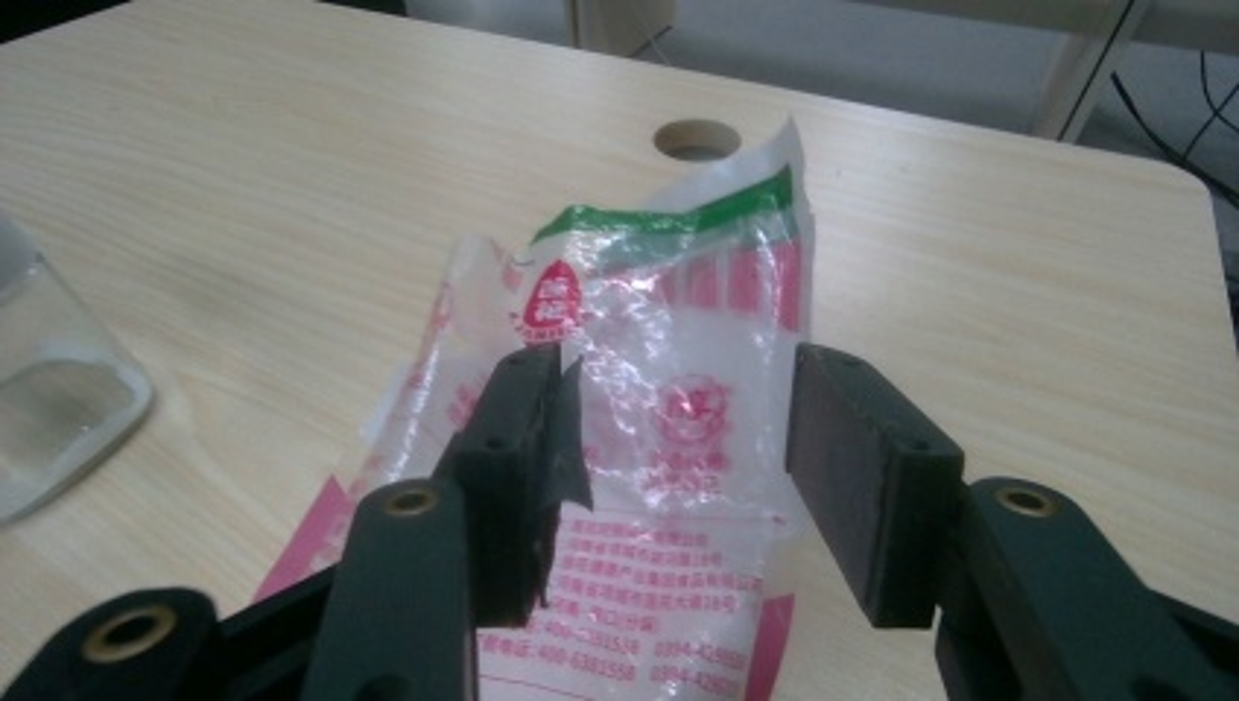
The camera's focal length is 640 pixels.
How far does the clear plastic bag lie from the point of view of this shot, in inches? 6.6 inches
